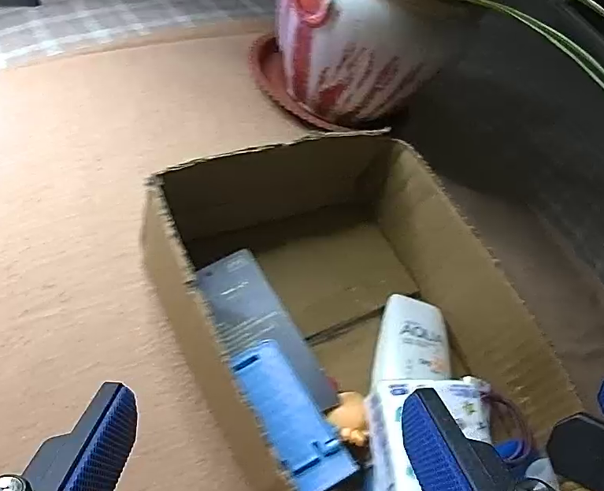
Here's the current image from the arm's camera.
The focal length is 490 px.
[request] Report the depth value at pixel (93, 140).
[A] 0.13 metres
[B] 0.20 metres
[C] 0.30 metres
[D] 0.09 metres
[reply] [C] 0.30 metres
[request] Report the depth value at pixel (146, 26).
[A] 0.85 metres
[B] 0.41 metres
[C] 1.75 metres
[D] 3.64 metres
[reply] [B] 0.41 metres
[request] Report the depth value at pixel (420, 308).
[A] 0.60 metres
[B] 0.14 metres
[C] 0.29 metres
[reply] [C] 0.29 metres
